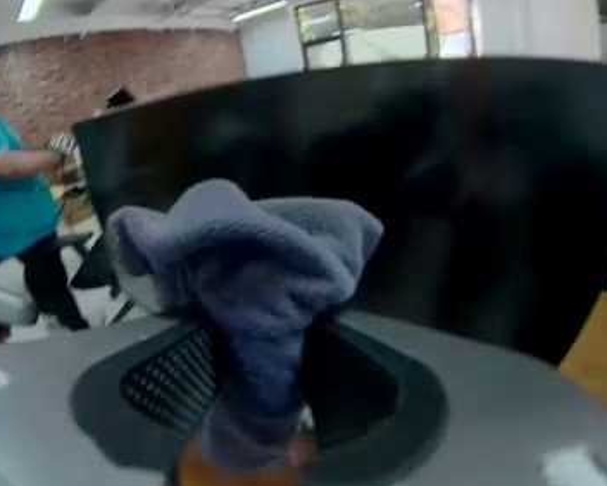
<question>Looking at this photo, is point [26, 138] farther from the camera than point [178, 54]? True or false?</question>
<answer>False</answer>
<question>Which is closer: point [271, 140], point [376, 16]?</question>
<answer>point [271, 140]</answer>
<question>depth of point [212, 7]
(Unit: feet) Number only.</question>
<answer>10.9</answer>
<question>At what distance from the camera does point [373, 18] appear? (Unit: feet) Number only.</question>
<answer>11.9</answer>
